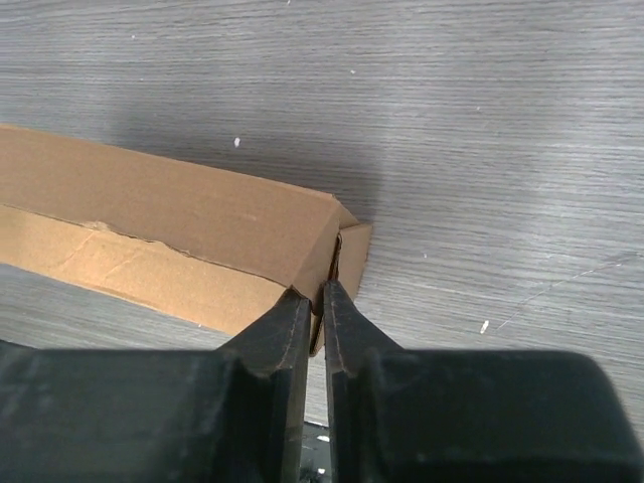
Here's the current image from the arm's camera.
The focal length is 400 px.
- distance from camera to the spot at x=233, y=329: 16.2 cm
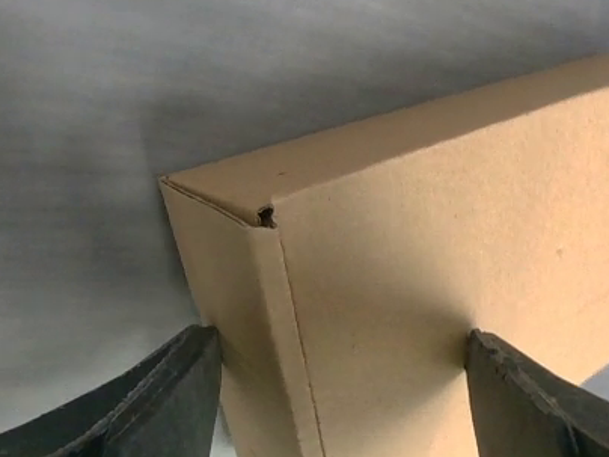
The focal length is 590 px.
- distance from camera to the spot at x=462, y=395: 14.7 cm
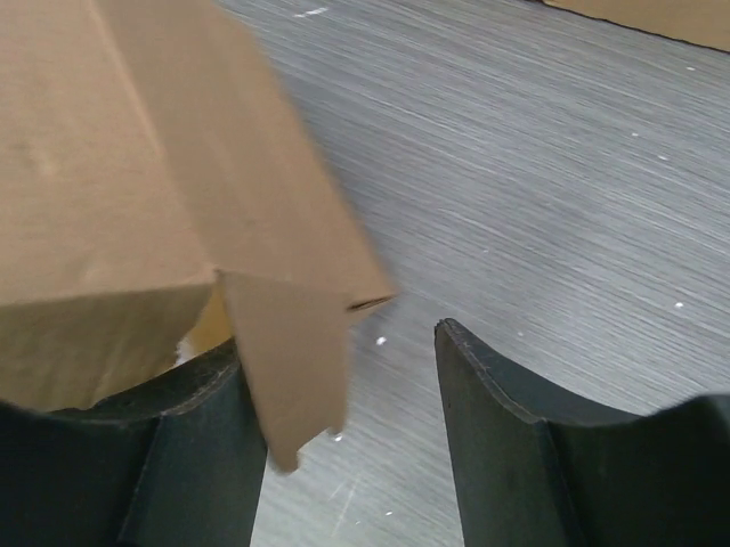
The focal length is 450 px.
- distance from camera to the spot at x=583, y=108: 28.3 cm
